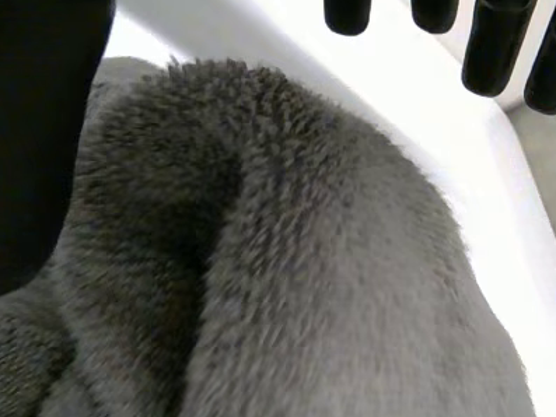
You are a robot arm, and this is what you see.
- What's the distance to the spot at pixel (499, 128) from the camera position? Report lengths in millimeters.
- Approximately 775 mm.
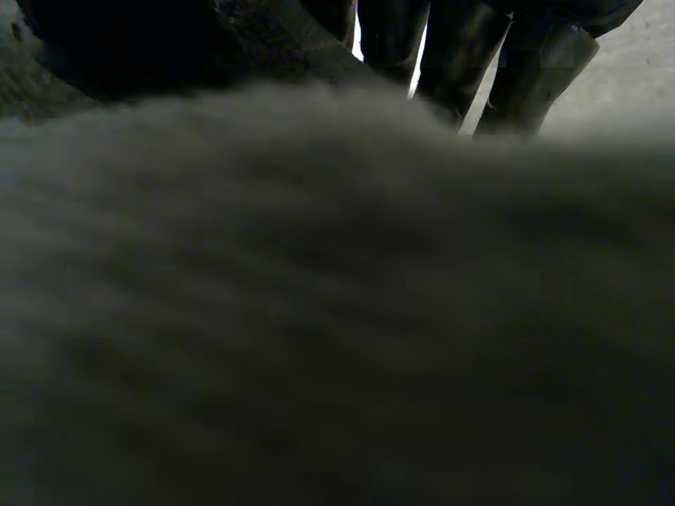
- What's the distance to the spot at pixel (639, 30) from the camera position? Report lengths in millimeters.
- Approximately 445 mm.
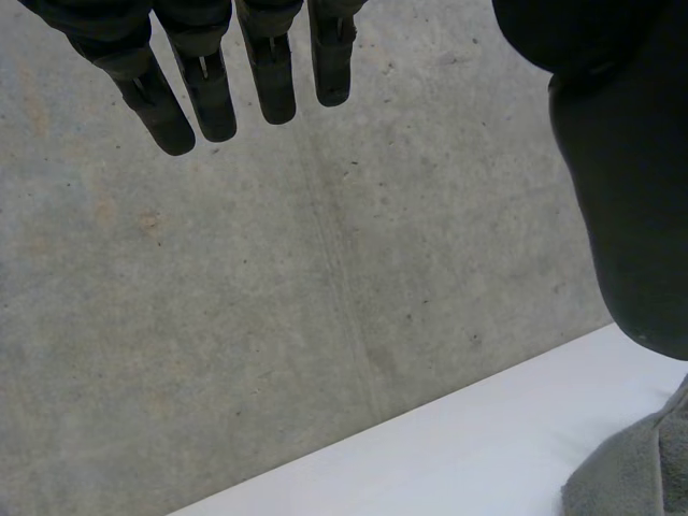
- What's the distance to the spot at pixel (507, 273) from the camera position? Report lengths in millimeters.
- Approximately 780 mm.
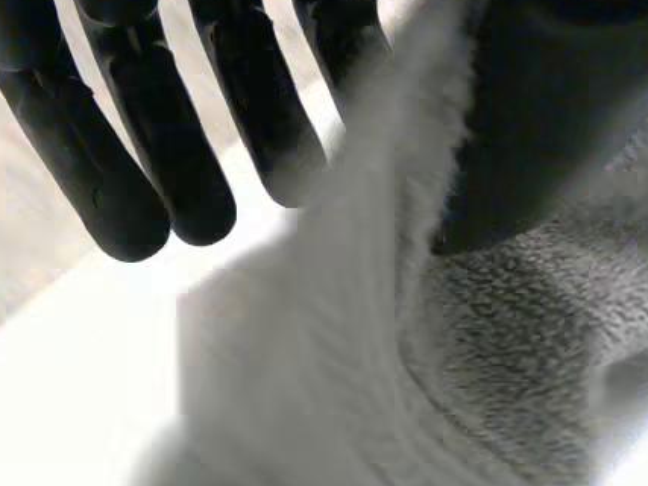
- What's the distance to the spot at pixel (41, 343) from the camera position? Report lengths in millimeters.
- Approximately 456 mm.
